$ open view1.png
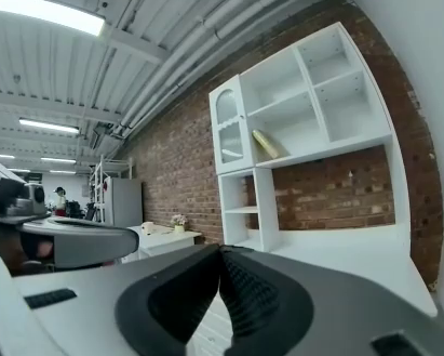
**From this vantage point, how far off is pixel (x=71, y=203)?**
Depth: 4.03 metres.

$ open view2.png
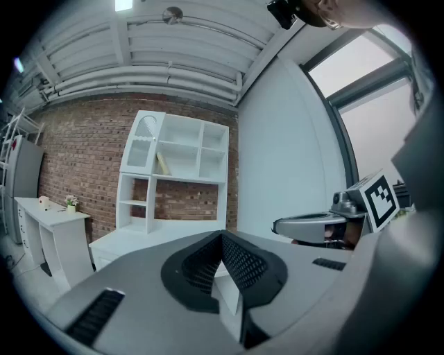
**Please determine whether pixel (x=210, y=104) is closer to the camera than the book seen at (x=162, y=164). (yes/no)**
No.

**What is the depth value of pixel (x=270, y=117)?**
About 0.96 metres from the camera.

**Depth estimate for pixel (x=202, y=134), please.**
1.03 metres.

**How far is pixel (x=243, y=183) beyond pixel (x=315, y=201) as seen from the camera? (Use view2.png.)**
The gap is 0.79 metres.

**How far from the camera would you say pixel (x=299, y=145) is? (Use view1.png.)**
Somewhere near 0.98 metres.

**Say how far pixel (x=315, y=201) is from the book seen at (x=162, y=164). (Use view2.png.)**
Straight line: 1.22 metres.

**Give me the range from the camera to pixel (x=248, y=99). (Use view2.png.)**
I'd estimate 1.35 metres.

